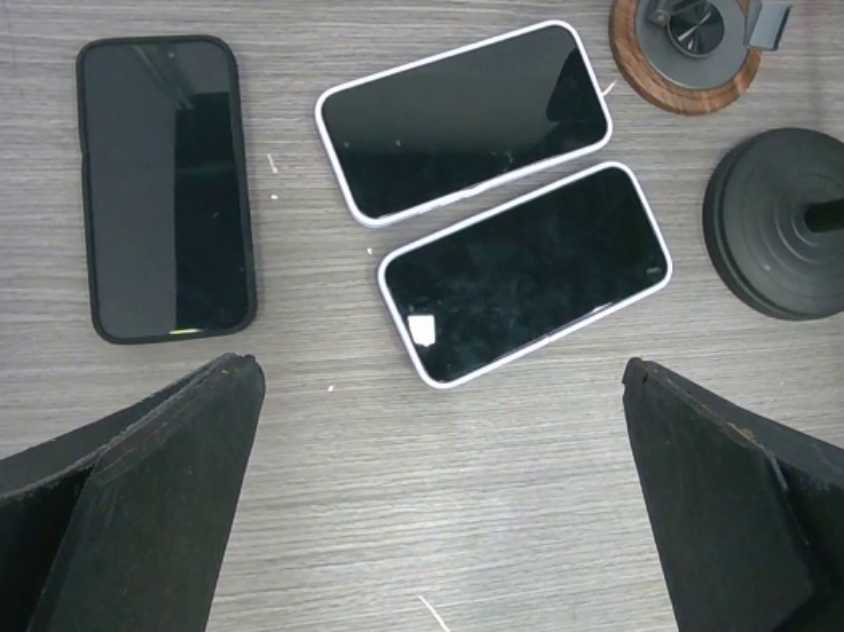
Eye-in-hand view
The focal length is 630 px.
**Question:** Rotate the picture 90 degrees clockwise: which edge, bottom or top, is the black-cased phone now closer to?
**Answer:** top

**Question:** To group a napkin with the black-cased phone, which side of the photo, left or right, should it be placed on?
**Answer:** left

